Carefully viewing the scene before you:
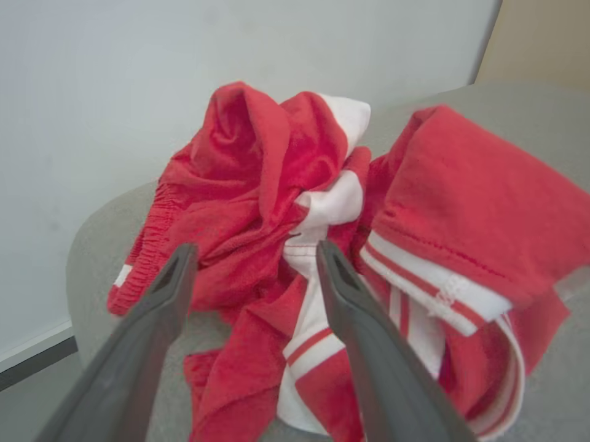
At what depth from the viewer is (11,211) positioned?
0.361 m

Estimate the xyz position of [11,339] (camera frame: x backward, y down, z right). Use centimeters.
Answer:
(-42.4, 18.8, -44.6)

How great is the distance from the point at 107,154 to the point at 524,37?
0.881m

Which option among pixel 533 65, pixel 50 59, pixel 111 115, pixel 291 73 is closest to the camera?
pixel 50 59

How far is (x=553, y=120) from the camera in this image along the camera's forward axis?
44.9cm

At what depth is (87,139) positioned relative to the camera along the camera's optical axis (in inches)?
14.71

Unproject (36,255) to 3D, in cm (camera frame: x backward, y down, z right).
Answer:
(-39.9, 5.0, -37.5)

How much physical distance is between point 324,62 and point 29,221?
0.546 meters

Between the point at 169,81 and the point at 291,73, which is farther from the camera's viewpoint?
the point at 291,73

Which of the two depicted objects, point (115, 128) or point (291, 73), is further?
point (291, 73)

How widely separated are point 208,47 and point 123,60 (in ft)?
0.379

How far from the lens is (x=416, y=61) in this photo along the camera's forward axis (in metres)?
0.668

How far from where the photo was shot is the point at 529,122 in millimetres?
446

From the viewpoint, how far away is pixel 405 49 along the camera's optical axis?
0.634 metres

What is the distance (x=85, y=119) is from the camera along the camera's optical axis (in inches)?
14.25

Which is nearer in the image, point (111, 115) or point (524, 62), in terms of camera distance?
point (111, 115)

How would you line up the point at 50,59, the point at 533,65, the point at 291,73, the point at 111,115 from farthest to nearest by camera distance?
1. the point at 533,65
2. the point at 291,73
3. the point at 111,115
4. the point at 50,59

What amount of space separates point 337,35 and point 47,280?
2.097ft

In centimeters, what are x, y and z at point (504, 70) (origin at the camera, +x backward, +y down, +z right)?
(-73.7, -35.5, 49.3)

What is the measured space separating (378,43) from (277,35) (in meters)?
0.235

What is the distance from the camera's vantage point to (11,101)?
1.019 feet

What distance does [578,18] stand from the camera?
23.91 inches

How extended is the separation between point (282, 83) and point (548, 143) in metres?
0.396
